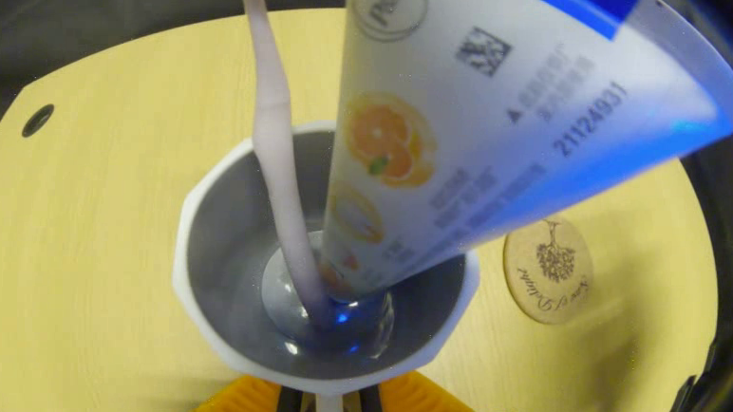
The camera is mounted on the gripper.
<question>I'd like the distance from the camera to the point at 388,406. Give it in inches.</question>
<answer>3.3</answer>
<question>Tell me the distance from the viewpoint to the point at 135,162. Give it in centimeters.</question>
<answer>19.4</answer>
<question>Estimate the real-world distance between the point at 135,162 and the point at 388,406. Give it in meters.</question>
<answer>0.258</answer>
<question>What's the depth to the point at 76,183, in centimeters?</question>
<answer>17.7</answer>
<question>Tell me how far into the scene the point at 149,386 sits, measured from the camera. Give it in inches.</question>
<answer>4.7</answer>
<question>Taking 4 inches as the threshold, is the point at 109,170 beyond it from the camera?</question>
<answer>yes</answer>
